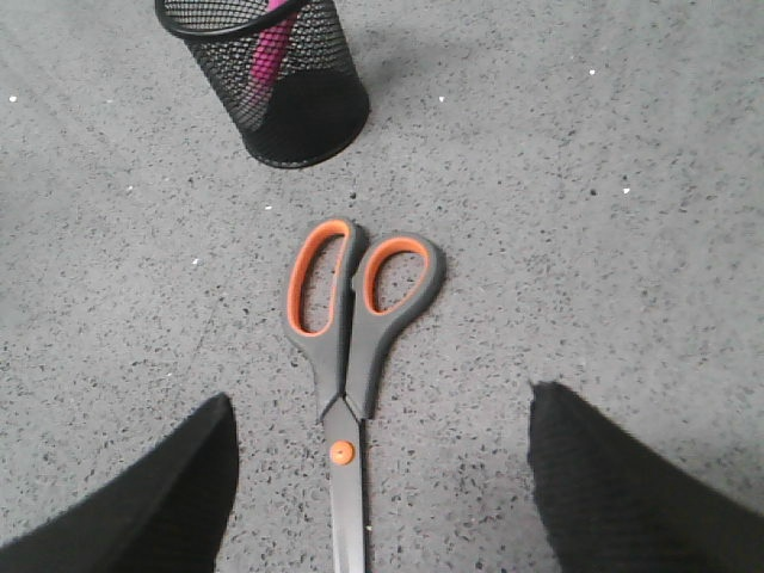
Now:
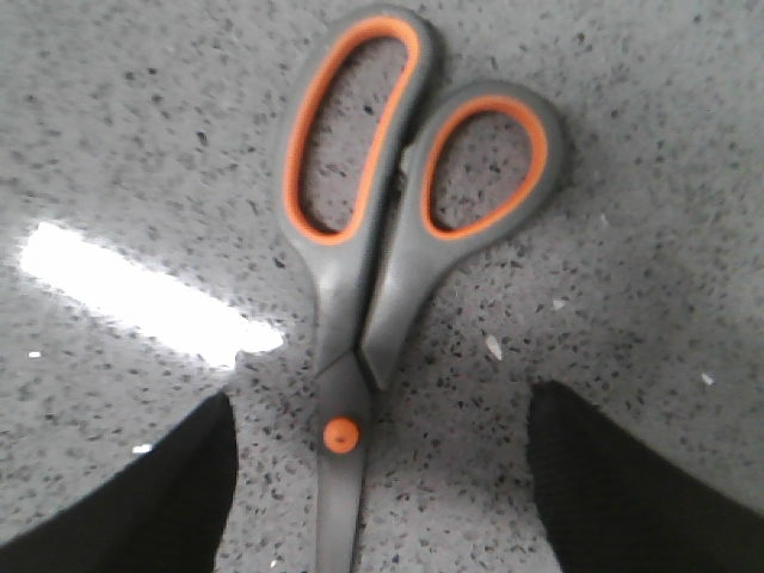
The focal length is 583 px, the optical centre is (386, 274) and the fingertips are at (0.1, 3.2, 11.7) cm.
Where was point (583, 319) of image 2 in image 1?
[486, 346]
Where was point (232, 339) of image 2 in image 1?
[269, 417]
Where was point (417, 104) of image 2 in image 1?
[355, 257]
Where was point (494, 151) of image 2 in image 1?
[407, 271]
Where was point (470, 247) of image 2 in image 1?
[401, 314]
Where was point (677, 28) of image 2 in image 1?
[490, 189]
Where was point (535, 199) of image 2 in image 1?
[435, 286]
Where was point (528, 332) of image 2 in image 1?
[454, 363]
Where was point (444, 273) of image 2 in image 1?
[390, 338]
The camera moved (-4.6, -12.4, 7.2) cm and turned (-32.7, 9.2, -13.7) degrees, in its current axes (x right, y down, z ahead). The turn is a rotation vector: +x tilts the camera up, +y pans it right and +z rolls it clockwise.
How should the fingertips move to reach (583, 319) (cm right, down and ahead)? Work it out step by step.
Match in image 1: (486, 346)
Lens distortion: small
Without the rotation = (486, 346) rotated by (32.7, -9.2, 13.7) degrees = (416, 11)
Shift in y = 11 - 319 = -308 px
Pixels from centre = 11 - 274 = -263 px
Depth = (focal length * move down - pixels from centre * move ahead) / shift = (583 * (-12.4) - (-263) * 7.2) / (-308) = (-7229.2 - (-1893.6)) / (-308) = -5335.6 / (-308) = 17.3 cm
Right of the camera = (x - centre x) * depth / focal length = (583 - 386) * 17.3 / 583 = 5.8 cm
Down from the camera = (y - centre y) * depth / focal length = (319 - 274) * 17.3 / 583 = 1.3 cm
From the fingertips = (right, down, depth) - fingertips = (5.8, 1.3, 17.3) - (0.1, 3.2, 11.7) = (5.7, -1.9, 5.6) cm
Between the fingers? no
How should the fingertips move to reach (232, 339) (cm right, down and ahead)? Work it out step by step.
Match in image 1: (269, 417)
Lens distortion: small
Without the rotation = (269, 417) rotated by (32.7, -9.2, 13.7) degrees = (168, 27)
Shift in y = 27 - 339 = -312 px
Pixels from centre = 27 - 274 = -247 px
Depth = (focal length * move down - pixels from centre * move ahead) / shift = (583 * (-12.4) - (-247) * 7.2) / (-312) = (-7229.2 - (-1778.4)) / (-312) = -5450.8 / (-312) = 17.5 cm
Right of the camera = (x - centre x) * depth / focal length = (232 - 386) * 17.5 / 583 = -4.6 cm
Down from the camera = (y - centre y) * depth / focal length = (339 - 274) * 17.5 / 583 = 2.0 cm
From the fingertips = (right, down, depth) - fingertips = (-4.6, 2.0, 17.5) - (0.1, 3.2, 11.7) = (-4.7, -1.2, 5.8) cm
Between the fingers? no
